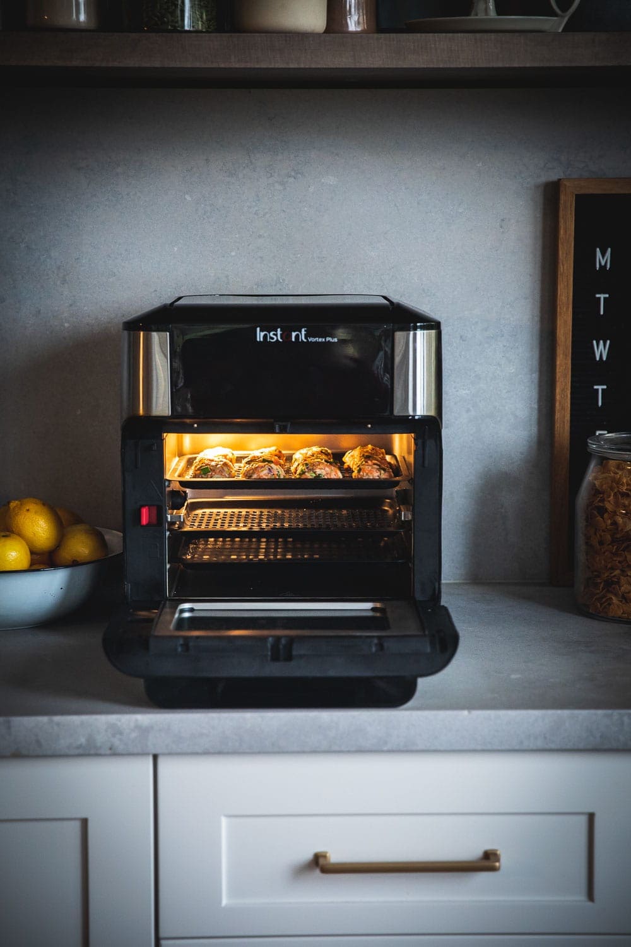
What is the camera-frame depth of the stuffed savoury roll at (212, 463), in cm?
124.2
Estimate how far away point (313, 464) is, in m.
1.235
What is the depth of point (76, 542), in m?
1.325
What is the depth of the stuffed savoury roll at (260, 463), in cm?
123.0
